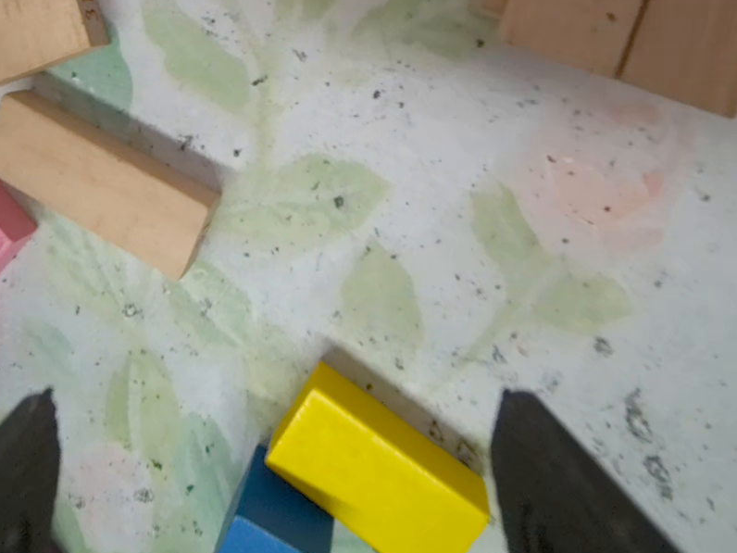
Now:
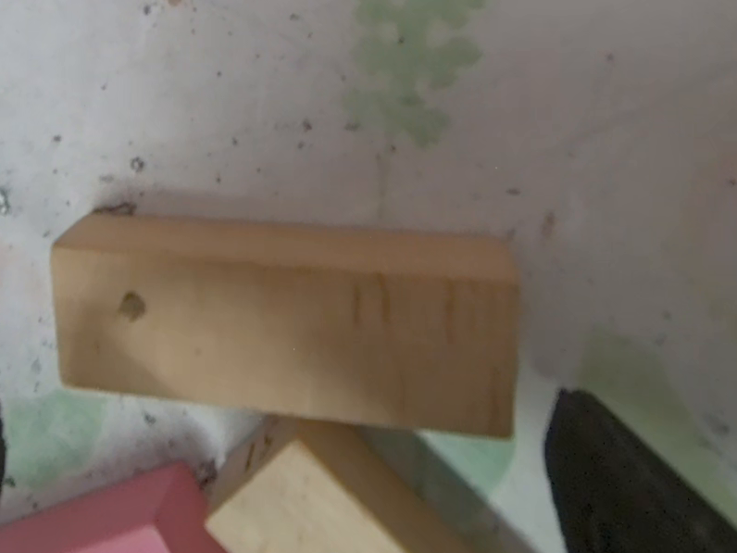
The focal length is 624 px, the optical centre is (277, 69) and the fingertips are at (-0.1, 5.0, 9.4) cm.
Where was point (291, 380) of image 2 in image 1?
out of view
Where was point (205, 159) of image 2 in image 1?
out of view
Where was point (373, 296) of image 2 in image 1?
[11, 3]
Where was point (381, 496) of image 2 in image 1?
[61, 117]
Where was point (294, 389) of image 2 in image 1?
out of view
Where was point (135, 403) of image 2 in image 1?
out of view
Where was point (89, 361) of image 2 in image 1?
out of view
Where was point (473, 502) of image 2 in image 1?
[124, 118]
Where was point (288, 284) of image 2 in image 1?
out of view
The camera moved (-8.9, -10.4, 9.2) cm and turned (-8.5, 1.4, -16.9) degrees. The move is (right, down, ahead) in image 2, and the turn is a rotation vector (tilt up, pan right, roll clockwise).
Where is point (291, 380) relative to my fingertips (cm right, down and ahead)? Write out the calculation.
Match in image 1: out of view, so can't triangulate
Estimated depth ≈ 10.1 cm
Right of the camera ≈ 0.2 cm
Down from the camera ≈ 4.7 cm
From the fingertips = (right, down, depth) − fingertips = (0.2, 4.7, 10.1) − (-0.1, 5.0, 9.4) = (0.3, -0.3, 0.7) cm
Would the fingertips close on that exact spot? maybe
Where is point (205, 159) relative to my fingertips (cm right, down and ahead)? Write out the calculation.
Match in image 1: out of view, so can't triangulate
Estimated depth ≈ 11.3 cm
Right of the camera = (x − centre x) × depth ÷ focal length = (205 − 277) × 11.3 ÷ 624 = -1.3 cm
Down from the camera = (y − centre y) × depth ÷ focal length = (159 − 69) × 11.3 ÷ 624 = 1.6 cm
From the fingertips = (right, down, depth) − fingertips = (-1.3, 1.6, 11.3) − (-0.1, 5.0, 9.4) = (-1.2, -3.4, 1.9) cm
Would the fingertips close on that exact spot? no
